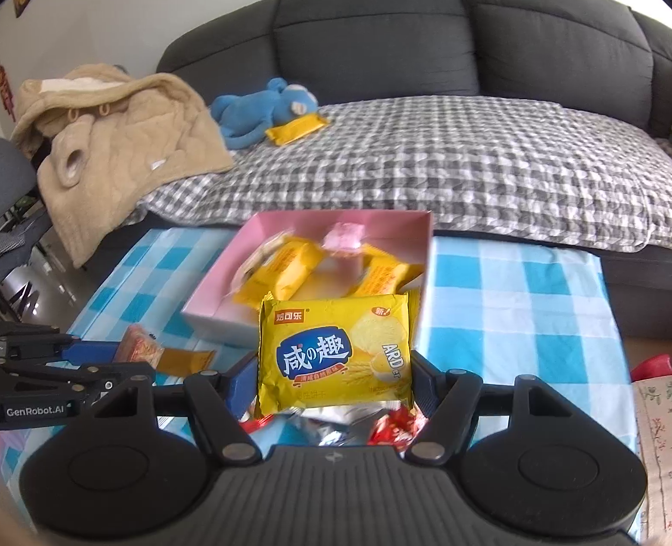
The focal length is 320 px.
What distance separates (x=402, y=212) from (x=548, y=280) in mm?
199

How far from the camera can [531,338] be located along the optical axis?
270 millimetres

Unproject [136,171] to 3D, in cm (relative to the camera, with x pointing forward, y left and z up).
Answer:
(65.0, 48.8, 25.4)

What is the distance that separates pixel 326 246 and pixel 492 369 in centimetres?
21.0

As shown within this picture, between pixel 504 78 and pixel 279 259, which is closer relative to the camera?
pixel 279 259

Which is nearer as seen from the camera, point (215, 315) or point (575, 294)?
point (575, 294)

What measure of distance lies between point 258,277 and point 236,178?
0.963ft

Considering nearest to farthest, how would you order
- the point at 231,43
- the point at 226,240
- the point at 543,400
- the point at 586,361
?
the point at 543,400 → the point at 586,361 → the point at 226,240 → the point at 231,43

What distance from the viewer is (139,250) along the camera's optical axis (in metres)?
0.545

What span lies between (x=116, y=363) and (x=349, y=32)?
93.0 cm

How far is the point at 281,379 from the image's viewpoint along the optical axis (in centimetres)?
12.2

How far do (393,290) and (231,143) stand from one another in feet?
2.037

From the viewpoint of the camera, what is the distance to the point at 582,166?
0.356 m

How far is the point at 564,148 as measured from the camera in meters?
0.399

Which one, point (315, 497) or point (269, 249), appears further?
point (269, 249)

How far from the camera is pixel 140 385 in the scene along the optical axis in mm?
74

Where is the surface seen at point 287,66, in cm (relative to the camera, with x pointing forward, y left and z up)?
(80.6, 14.2, 61.9)

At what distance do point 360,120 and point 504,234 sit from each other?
442 mm

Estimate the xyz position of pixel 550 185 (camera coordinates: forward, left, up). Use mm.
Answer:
(355, -294, 122)

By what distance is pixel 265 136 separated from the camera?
2.365 feet

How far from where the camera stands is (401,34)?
67.5 centimetres

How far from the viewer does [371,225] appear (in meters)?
0.414

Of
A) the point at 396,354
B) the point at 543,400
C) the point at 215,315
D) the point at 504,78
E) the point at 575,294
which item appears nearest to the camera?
the point at 543,400
